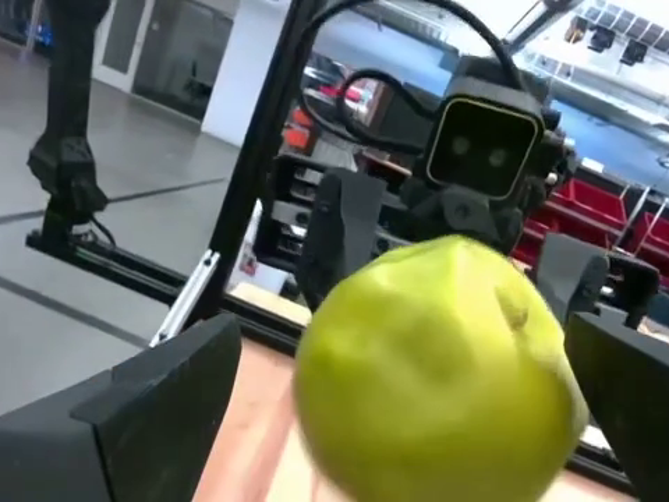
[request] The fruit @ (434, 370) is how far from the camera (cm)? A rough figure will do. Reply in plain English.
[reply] It's roughly 9 cm from the lens.
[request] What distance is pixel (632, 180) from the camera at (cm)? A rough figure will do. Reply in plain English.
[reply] The depth is 429 cm.
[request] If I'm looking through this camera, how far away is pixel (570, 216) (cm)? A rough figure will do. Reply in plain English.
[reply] 405 cm, roughly.
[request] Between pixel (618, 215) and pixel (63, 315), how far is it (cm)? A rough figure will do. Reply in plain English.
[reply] It comes to 435 cm.
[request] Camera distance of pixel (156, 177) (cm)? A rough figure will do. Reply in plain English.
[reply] Pixel (156, 177) sits about 385 cm away.
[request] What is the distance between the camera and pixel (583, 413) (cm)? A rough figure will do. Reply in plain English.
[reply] Roughly 10 cm.
